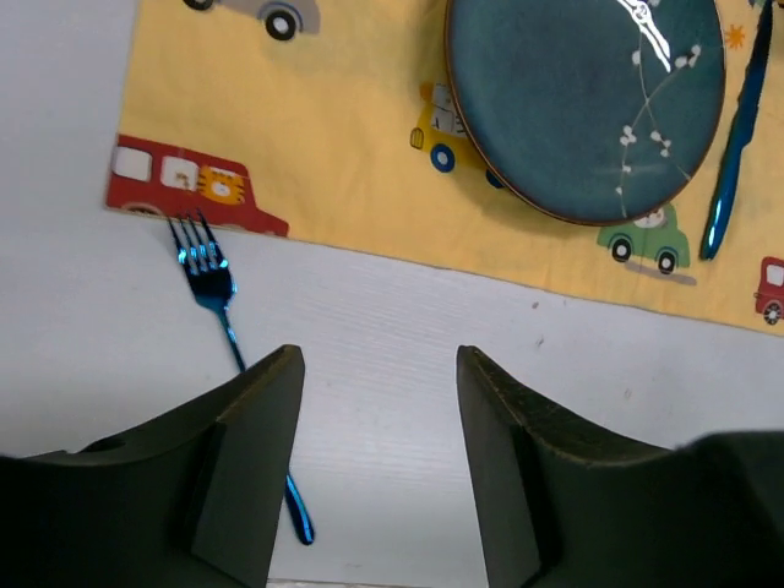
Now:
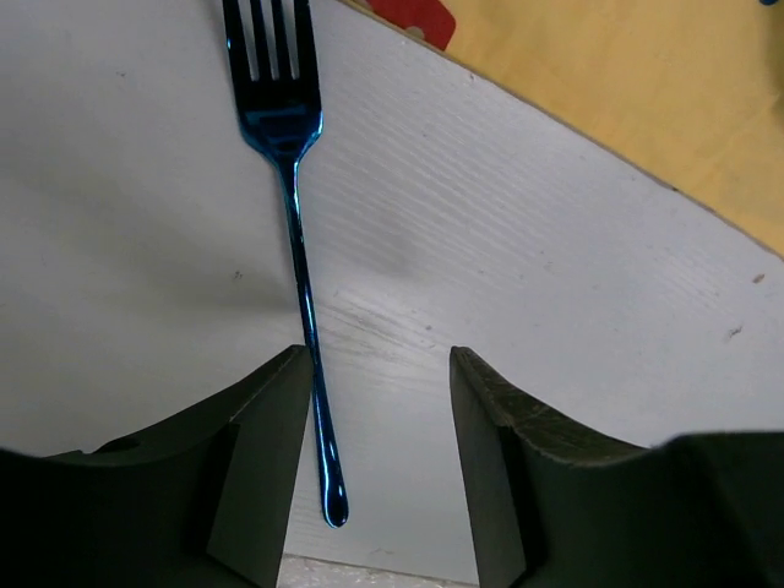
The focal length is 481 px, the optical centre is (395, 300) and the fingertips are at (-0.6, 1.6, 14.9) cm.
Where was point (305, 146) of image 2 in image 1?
[229, 299]
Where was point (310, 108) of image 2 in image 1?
[226, 279]
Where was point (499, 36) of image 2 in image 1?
[312, 223]
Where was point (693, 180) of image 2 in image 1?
[456, 261]
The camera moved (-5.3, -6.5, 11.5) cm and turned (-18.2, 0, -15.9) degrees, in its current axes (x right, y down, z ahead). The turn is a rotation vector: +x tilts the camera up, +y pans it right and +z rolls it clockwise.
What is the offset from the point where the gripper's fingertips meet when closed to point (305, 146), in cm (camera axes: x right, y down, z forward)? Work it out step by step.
Same point in image 1: (229, 299)
Lens distortion: small
Without the rotation = (229, 299) rotated by (18.2, 0, 15.9) degrees = (247, 93)
Disparity in x = 247 - 305 = -58 px
Pixels from centre = 247 - 395 = -148 px
Depth = (focal length * move right - pixels from centre * move ahead) / disparity = (481 * (-5.3) - (-148) * 11.5) / (-58) = (-2549.3 - (-1702)) / (-58) = -847.3 / (-58) = 14.6 cm
Right of the camera = (x - centre x) * depth / focal length = (305 - 395) * 14.6 / 481 = -2.7 cm
Down from the camera = (y - centre y) * depth / focal length = (146 - 300) * 14.6 / 481 = -4.7 cm
From the fingertips = (right, down, depth) - fingertips = (-2.7, -4.7, 14.6) - (-0.6, 1.6, 14.9) = (-2.1, -6.3, -0.3) cm
Between the fingers? no
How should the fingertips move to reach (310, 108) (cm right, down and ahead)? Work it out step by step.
Same point in image 1: (226, 279)
Lens distortion: small
Without the rotation = (226, 279) rotated by (18.2, 0, 15.9) degrees = (247, 69)
Disparity in x = 247 - 310 = -63 px
Pixels from centre = 247 - 395 = -148 px
Depth = (focal length * move right - pixels from centre * move ahead) / disparity = (481 * (-5.3) - (-148) * 11.5) / (-63) = (-2549.3 - (-1702)) / (-63) = -847.3 / (-63) = 13.4 cm
Right of the camera = (x - centre x) * depth / focal length = (310 - 395) * 13.4 / 481 = -2.4 cm
Down from the camera = (y - centre y) * depth / focal length = (108 - 300) * 13.4 / 481 = -5.3 cm
From the fingertips = (right, down, depth) - fingertips = (-2.4, -5.3, 13.4) - (-0.6, 1.6, 14.9) = (-1.8, -6.9, -1.5) cm
Between the fingers? no
